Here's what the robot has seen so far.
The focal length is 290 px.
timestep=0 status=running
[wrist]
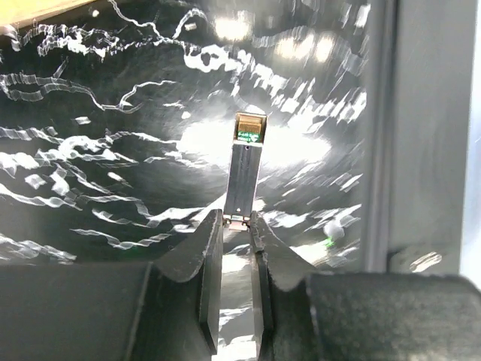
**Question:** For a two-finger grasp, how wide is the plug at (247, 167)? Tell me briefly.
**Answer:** Somewhere near 1.3 cm.

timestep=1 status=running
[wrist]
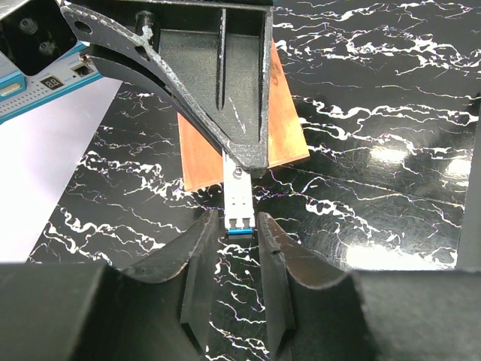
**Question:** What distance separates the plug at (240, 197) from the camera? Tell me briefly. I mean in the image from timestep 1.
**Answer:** It's 13.9 cm away.

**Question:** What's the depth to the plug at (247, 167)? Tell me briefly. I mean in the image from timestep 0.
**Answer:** Close to 13.7 cm.

